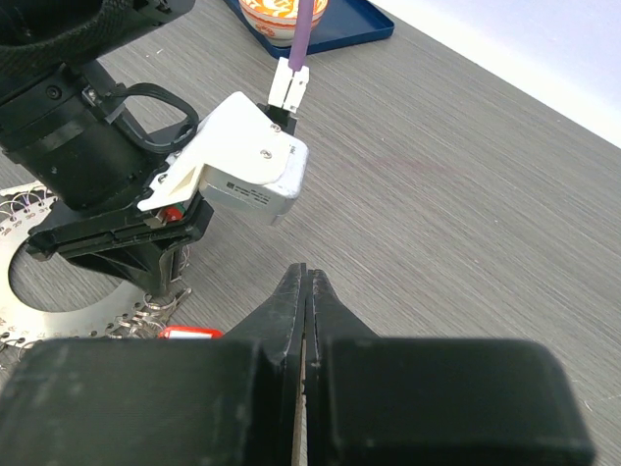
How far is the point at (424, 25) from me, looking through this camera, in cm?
About 61.0 centimetres.
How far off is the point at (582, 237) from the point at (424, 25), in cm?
About 40.9 centimetres.
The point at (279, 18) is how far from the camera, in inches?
About 17.8 inches.
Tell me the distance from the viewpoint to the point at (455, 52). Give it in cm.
About 58.4 centimetres.
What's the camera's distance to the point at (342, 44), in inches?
About 21.1 inches.
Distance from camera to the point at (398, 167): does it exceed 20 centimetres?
Yes.
